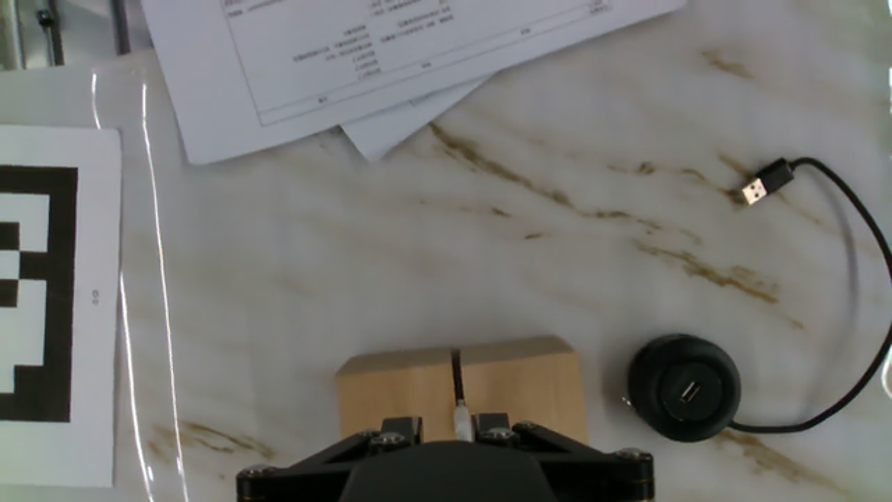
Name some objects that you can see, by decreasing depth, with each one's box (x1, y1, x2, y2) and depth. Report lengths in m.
white printed paper: [144, 0, 686, 163]; 0.373 m
black and white marker sheet: [0, 126, 121, 487]; 0.373 m
white printed paper: [341, 77, 489, 162]; 0.372 m
black round USB hub: [629, 335, 741, 442]; 0.356 m
wooden block: [461, 336, 588, 443]; 0.319 m
wooden block: [337, 349, 456, 442]; 0.317 m

